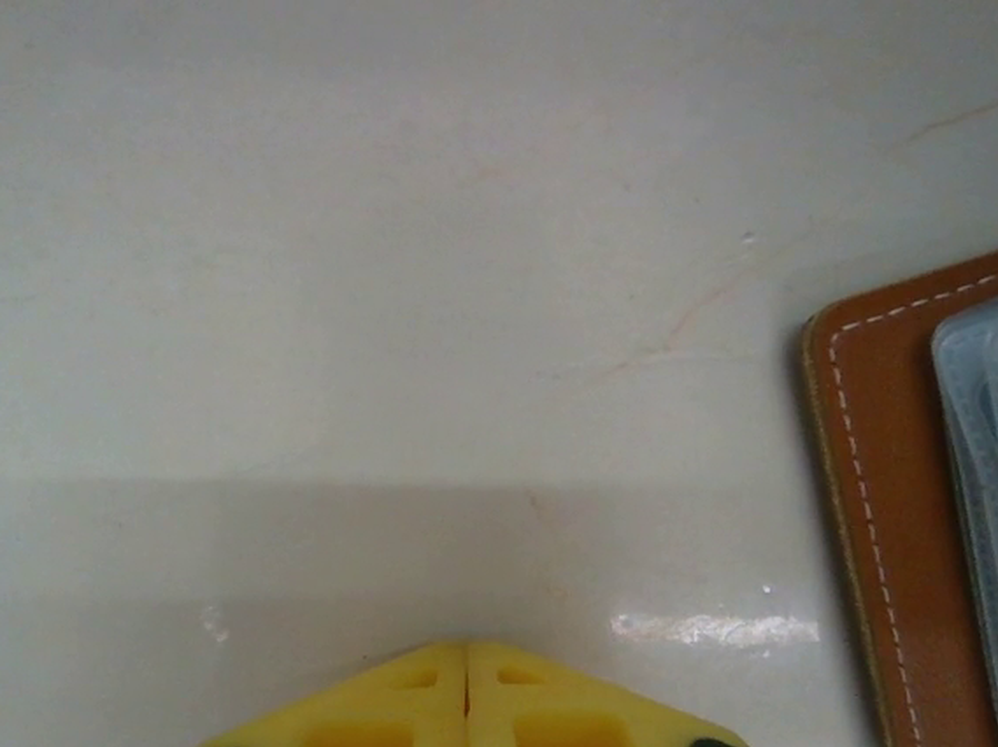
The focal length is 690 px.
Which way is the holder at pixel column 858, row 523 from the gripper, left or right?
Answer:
right
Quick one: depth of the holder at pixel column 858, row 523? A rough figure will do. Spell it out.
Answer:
eighty-six millimetres
